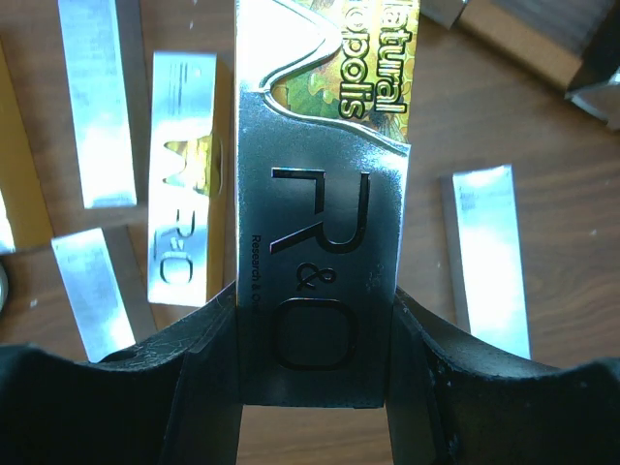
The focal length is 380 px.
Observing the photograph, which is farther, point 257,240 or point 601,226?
point 601,226

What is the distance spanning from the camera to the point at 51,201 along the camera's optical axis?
32.9 centimetres

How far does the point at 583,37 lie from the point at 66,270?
44.0 centimetres

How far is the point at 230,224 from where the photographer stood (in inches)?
12.80

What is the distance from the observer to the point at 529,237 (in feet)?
1.034

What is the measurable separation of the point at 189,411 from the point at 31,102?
1.190 feet

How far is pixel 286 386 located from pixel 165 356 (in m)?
0.050

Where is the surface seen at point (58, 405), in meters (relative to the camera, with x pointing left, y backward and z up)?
(0.028, -0.041, -0.018)

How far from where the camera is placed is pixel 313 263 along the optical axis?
0.349 feet

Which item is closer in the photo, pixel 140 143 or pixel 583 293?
pixel 140 143

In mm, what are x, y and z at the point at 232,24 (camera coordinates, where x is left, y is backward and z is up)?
(68, -304, 172)

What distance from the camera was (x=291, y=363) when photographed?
11.2 centimetres

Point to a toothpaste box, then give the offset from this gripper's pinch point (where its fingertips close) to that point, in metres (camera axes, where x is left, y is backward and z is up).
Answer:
[320, 194], offset (-0.002, 0.047, 0.030)

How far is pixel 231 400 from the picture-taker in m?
0.103

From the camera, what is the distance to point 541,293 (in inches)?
12.62

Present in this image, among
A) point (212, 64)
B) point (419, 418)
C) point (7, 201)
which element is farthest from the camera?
point (7, 201)

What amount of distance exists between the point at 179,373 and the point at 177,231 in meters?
0.237

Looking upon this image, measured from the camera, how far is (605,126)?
0.988ft
